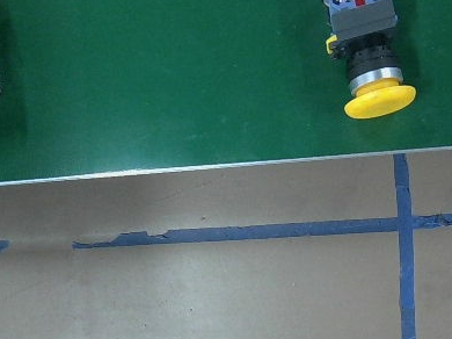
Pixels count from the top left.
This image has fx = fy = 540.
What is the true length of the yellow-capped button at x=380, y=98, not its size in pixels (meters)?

around 0.036 m

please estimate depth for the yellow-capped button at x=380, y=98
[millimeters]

280 mm.

